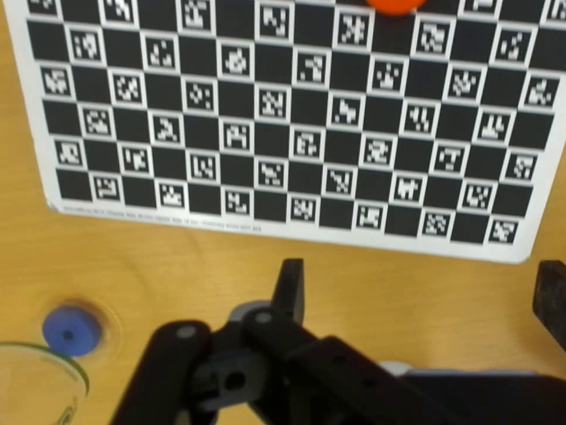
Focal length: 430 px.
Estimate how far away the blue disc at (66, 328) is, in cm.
28.4
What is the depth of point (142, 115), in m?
0.242
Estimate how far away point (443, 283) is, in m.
0.280
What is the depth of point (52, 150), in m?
0.254
